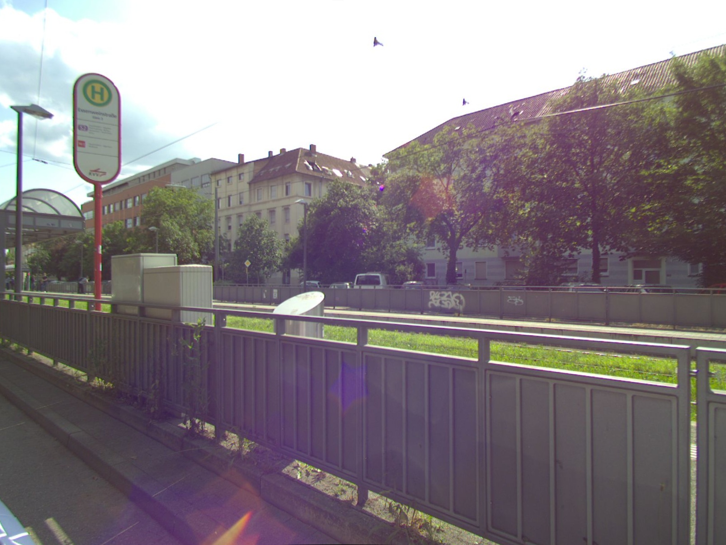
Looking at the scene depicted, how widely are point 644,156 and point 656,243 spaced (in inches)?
181

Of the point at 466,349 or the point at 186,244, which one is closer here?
the point at 466,349

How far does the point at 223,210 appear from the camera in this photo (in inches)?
2727

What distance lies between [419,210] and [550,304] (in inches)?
613

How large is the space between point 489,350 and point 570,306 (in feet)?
15.2

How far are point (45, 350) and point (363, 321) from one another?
914 centimetres

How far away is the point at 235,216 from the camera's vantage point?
6733 centimetres

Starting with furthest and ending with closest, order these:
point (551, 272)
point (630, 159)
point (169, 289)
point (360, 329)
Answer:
point (551, 272)
point (630, 159)
point (360, 329)
point (169, 289)

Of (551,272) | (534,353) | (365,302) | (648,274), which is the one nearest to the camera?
(534,353)

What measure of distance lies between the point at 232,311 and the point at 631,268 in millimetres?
37343

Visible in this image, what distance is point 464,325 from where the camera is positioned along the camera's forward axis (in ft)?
39.3

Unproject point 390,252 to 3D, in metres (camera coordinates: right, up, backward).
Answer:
(2.01, 1.47, -34.09)

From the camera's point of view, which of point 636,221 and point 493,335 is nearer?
point 493,335

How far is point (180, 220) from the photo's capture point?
50761 millimetres

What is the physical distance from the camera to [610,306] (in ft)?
39.3

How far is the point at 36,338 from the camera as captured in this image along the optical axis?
667 centimetres

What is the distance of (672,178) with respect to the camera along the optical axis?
63.1 feet

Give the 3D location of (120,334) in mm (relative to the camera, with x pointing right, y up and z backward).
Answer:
(-2510, -621, -4564)

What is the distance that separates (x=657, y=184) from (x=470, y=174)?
9086 millimetres

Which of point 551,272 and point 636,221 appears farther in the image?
point 551,272

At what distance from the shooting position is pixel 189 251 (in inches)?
1878

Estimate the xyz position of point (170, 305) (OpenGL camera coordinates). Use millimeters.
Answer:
(-1672, -279, -3856)

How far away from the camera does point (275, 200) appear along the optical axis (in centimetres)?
6164
